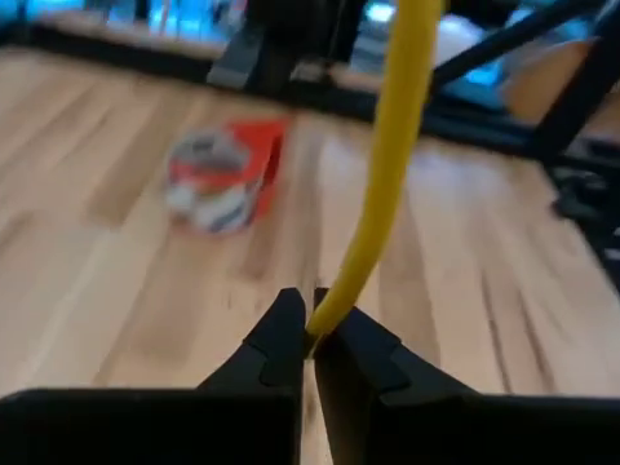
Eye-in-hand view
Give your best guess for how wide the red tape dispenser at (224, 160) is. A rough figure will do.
It measures about 0.09 meters.
